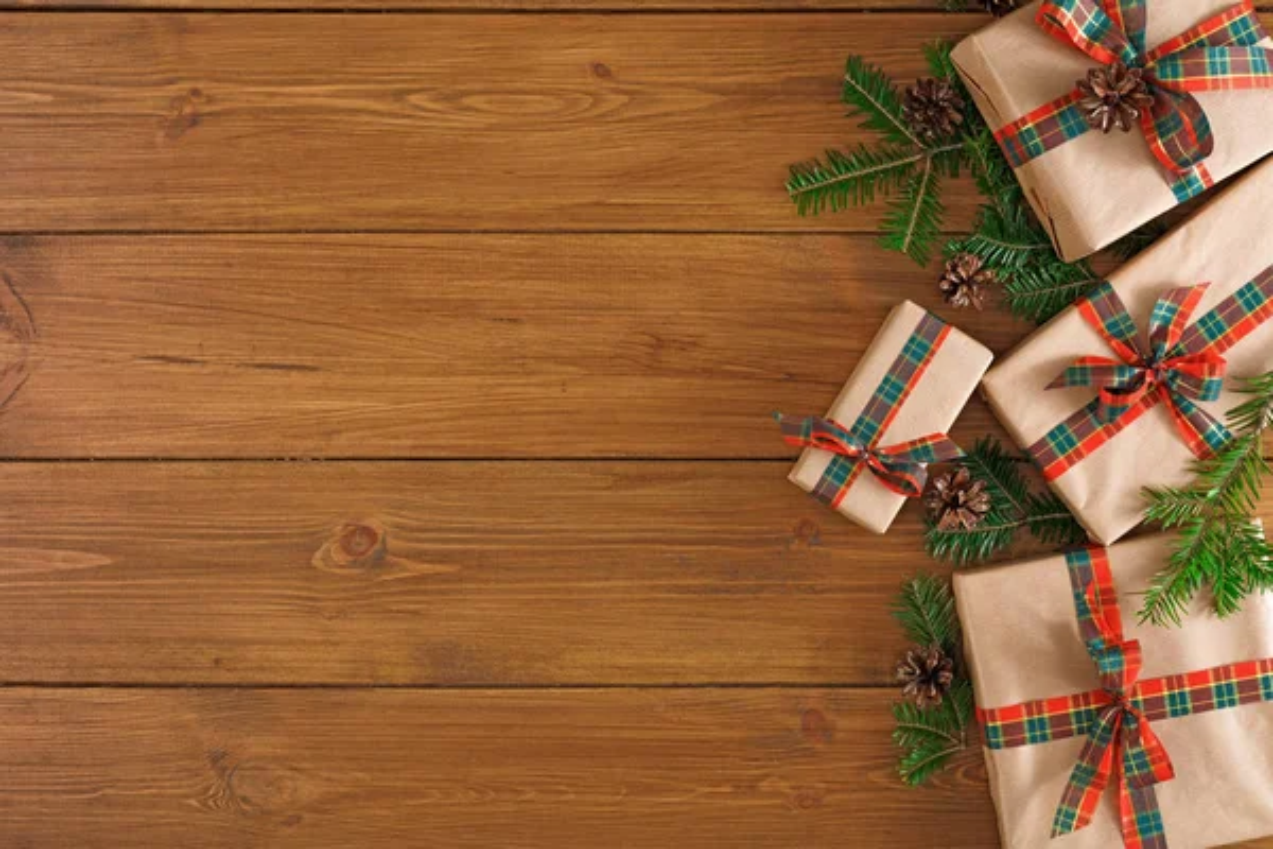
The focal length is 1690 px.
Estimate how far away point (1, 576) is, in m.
1.141
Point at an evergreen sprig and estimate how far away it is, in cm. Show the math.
Location: (885, 162)
Endpoints: (881, 240), (887, 75)
Span in pixels = sqrt((887 - 881)**2 + (240 - 75)**2) = 165 px
Physical span ~ 11.0 cm
Distance from the camera = focal length * physical span / span in pixels = 1690 * 11.0 / 165 = 112.7 cm
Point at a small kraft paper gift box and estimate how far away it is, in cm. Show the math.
Location: (890, 419)
Endpoints: (828, 504), (953, 327)
Span in pixels = sqrt((953 - 828)**2 + (504 - 327)**2) = 217 px
Physical span ~ 14.0 cm
Distance from the camera = focal length * physical span / span in pixels = 1690 * 14.0 / 217 = 109.0 cm
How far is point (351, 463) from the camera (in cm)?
113.8
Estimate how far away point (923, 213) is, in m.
1.121
